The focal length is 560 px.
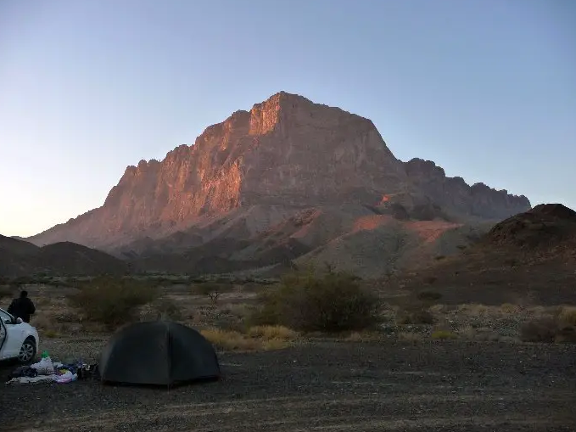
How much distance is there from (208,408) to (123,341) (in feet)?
10.00

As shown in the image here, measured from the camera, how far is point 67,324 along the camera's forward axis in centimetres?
2611

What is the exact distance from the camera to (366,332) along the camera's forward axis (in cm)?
2107

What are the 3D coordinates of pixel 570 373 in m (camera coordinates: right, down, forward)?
(6.38, 3.55, 12.79)

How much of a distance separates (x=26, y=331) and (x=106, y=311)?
1228 cm

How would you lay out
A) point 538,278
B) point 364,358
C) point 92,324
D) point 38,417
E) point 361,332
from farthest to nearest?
point 538,278 → point 92,324 → point 361,332 → point 364,358 → point 38,417

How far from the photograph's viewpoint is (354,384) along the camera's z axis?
37.3 feet

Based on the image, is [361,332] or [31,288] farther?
[31,288]

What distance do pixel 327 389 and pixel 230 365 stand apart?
12.7 feet

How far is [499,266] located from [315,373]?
49205mm

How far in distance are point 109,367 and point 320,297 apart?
36.7ft

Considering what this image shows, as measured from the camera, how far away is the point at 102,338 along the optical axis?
21.2 m

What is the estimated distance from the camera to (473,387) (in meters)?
11.1

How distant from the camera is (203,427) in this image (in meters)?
8.09

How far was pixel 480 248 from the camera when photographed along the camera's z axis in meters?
66.8

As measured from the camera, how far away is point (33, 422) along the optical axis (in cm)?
836

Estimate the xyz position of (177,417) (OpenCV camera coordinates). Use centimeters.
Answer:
(-169, 309, 864)

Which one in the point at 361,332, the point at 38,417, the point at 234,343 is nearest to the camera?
the point at 38,417

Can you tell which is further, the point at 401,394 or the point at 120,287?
the point at 120,287

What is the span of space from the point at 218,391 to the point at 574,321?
69.8ft

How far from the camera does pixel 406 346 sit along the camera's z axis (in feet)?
57.9

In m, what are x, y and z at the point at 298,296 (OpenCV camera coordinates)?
(0.39, 3.07, 21.49)

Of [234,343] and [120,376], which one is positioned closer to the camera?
[120,376]
